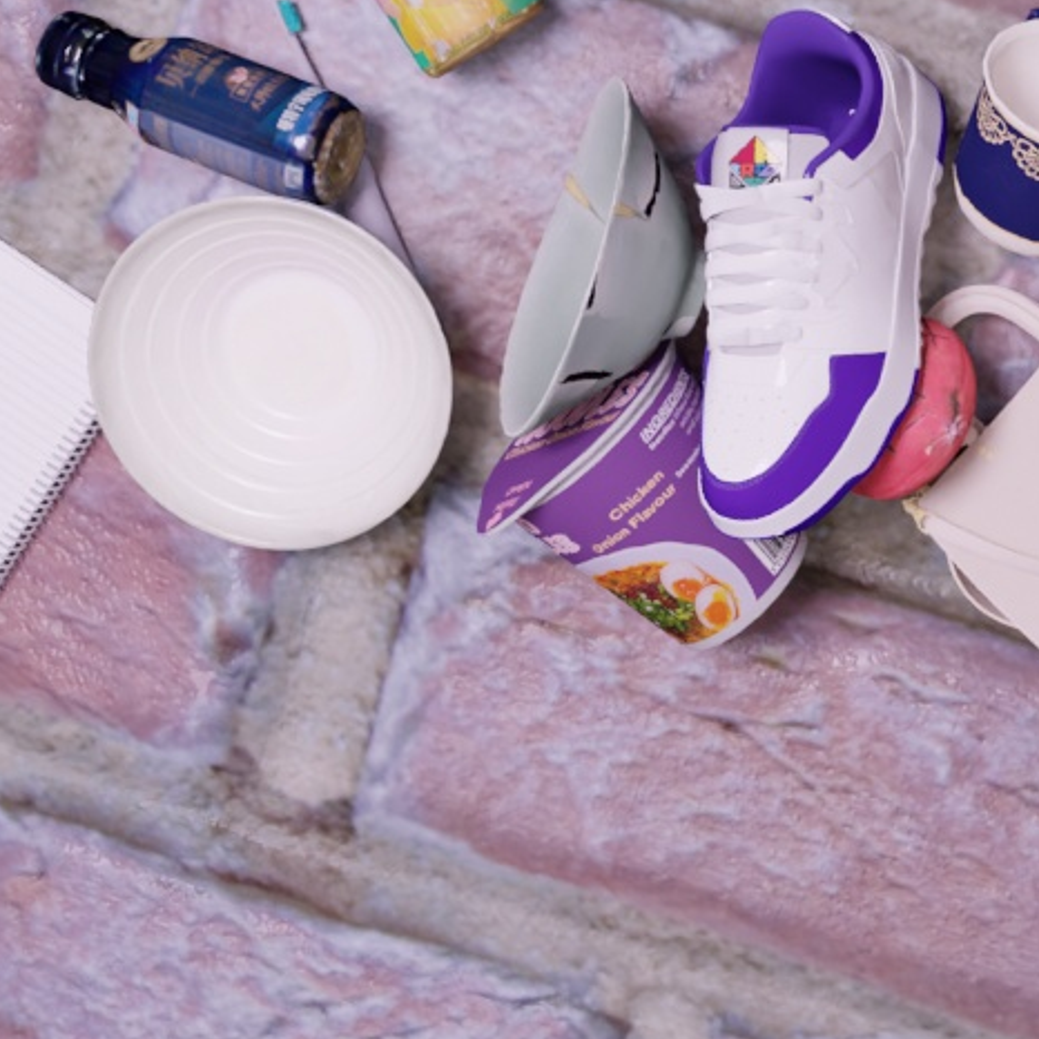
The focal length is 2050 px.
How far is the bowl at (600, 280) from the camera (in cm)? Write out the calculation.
Opposite edges: (635, 105), (506, 436)
Actual size: about 16.2 cm
Size in the image = sqrt((635 - 506)^2 + (436 - 105)^2) = 355 px
Depth = focal length * actual size / size in the image = 2050 * 16.2 / 355 = 93.5 cm
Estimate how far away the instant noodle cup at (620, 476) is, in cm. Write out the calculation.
Opposite edges: (570, 413), (723, 643)
Actual size: about 13.2 cm
Size in the image = sqrt((723 - 570)^2 + (643 - 413)^2) = 276 px
Depth = focal length * actual size / size in the image = 2050 * 13.2 / 276 = 98.0 cm
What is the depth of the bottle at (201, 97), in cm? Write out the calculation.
Opposite edges: (39, 38), (361, 166)
Actual size: about 16.5 cm
Size in the image = sqrt((361 - 39)^2 + (166 - 38)^2) = 347 px
Depth = focal length * actual size / size in the image = 2050 * 16.5 / 347 = 97.5 cm
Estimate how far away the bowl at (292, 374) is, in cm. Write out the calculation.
Opposite edges: (86, 374), (452, 374)
Actual size: about 17.7 cm
Size in the image = 452 - 86 = 366 px
Depth = focal length * actual size / size in the image = 2050 * 17.7 / 366 = 99.1 cm
